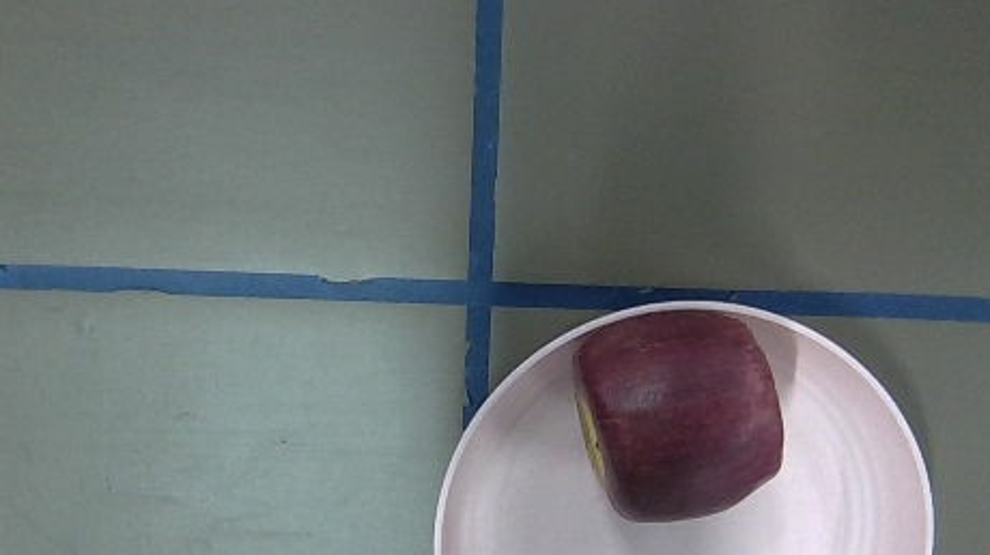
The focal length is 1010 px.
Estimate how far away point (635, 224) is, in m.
0.40
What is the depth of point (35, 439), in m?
0.41
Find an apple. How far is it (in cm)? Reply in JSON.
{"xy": [679, 409], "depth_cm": 33.2}
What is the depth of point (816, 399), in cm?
40.1
